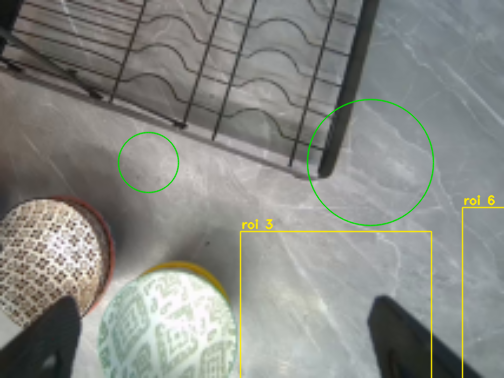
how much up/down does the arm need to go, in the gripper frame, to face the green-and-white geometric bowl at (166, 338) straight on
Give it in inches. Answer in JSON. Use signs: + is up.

{"up_in": -7.8}

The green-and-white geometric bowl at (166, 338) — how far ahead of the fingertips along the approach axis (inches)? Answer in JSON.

{"result_in": 4.4}

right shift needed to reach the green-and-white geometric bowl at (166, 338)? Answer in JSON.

{"result": false}

